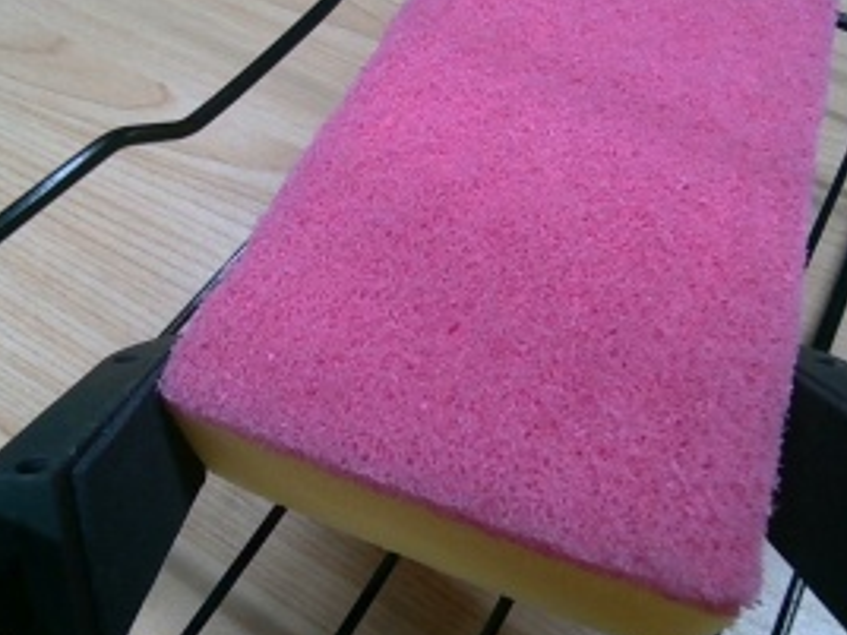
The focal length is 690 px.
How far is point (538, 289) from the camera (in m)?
0.081
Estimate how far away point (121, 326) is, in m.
0.158
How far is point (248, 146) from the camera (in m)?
0.185
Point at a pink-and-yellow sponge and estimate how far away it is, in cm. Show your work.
Location: (529, 270)
Endpoints: (249, 238), (799, 323)
Size in the image = √((799 − 249)² + (323 − 238)²) = 557 px
True size ≈ 6.6 cm
Depth = focal length × true size / size in the image = 690 × 6.6 / 557 = 8.2 cm
